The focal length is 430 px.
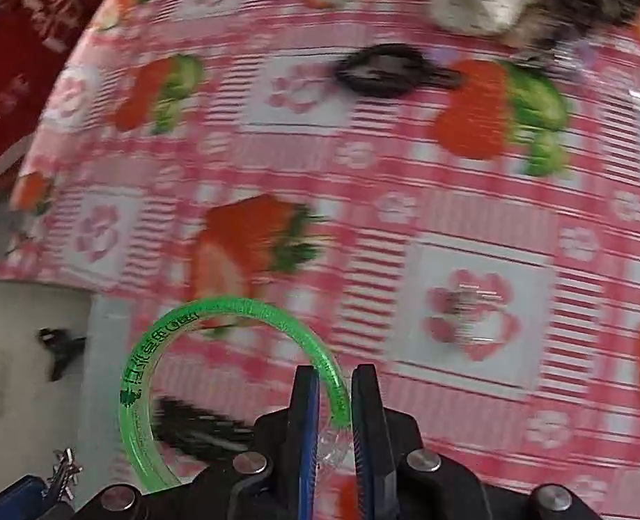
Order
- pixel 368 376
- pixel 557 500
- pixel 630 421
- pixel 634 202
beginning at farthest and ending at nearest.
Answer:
pixel 634 202
pixel 630 421
pixel 368 376
pixel 557 500

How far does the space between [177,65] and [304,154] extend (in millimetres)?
159

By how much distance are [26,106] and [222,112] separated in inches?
39.01

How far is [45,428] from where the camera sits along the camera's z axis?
24.5cm

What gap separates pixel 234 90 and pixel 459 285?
0.666 feet

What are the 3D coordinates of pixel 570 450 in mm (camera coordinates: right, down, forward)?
(119, 90, 164)

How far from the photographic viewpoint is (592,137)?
203 millimetres

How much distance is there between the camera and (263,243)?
0.241 metres

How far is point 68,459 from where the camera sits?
150 millimetres

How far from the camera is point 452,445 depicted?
0.182 meters

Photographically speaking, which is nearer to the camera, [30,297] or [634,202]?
[634,202]

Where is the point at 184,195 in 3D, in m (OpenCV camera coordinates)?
(-0.088, -0.042, 0.268)

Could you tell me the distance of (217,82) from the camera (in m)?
0.292

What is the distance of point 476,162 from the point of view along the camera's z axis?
0.719ft

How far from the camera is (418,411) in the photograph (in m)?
0.192

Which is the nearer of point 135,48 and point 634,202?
point 634,202

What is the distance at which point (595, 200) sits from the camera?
0.636ft

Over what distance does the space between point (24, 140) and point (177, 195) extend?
3.604ft

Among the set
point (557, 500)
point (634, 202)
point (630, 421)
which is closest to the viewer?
point (557, 500)

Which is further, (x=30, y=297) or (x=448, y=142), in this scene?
(x=30, y=297)

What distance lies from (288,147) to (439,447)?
0.619 feet

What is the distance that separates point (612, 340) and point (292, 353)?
16.4 cm

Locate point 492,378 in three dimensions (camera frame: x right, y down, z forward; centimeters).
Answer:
(8.1, 5.6, 18.6)
